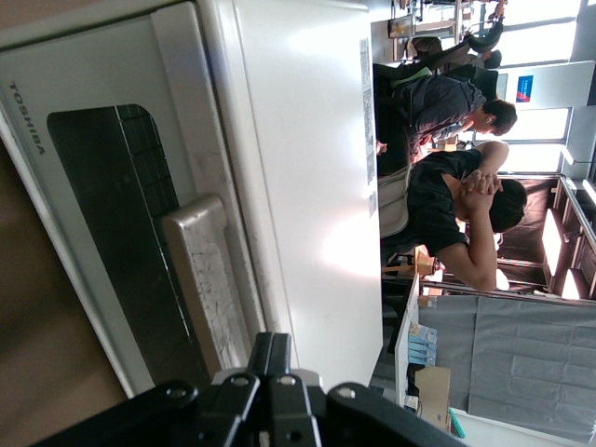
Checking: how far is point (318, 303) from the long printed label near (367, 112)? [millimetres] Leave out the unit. 164
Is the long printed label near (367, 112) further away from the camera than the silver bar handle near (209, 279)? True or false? true
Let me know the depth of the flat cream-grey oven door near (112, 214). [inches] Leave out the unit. 10.5
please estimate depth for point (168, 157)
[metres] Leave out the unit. 0.167
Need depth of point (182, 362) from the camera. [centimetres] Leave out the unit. 34.7
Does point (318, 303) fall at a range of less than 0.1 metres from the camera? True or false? false
